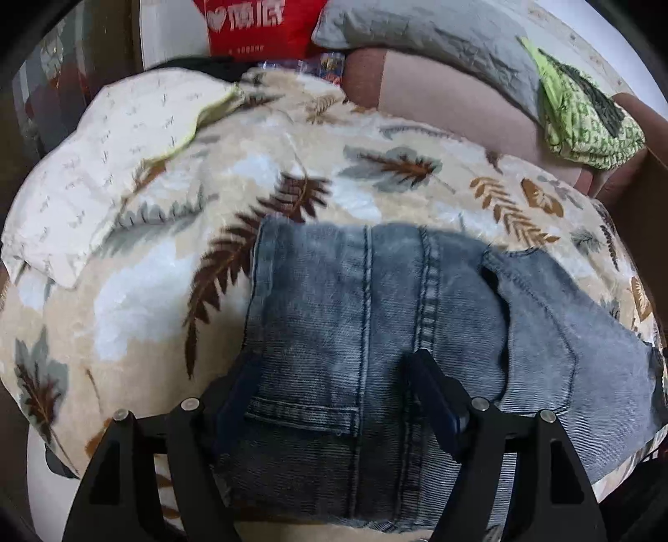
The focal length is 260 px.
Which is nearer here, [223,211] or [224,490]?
[224,490]

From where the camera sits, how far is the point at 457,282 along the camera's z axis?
5.36 inches

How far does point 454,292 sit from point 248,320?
115 mm

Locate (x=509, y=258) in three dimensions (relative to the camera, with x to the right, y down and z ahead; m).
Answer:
(0.173, -0.028, 0.207)

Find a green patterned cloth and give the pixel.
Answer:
(585, 116)

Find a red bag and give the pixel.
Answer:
[254,25]

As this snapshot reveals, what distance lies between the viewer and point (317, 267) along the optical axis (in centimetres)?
13.3

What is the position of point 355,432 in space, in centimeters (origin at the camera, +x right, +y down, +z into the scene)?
(1.0, 6.3, 9.8)

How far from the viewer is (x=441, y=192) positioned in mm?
268

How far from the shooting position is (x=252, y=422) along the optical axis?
10.0 centimetres

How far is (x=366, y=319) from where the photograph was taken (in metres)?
0.122

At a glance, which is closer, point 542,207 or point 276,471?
point 276,471

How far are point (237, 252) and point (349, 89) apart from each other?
543 mm

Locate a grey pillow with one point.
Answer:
[417, 37]

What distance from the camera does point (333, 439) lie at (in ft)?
0.314

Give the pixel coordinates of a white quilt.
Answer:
(96, 183)

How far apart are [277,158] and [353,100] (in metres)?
0.409

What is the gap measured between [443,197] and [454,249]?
142mm

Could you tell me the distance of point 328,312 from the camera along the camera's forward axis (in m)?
0.124

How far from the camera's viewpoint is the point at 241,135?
205 mm

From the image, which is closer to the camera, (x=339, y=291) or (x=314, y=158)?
(x=339, y=291)
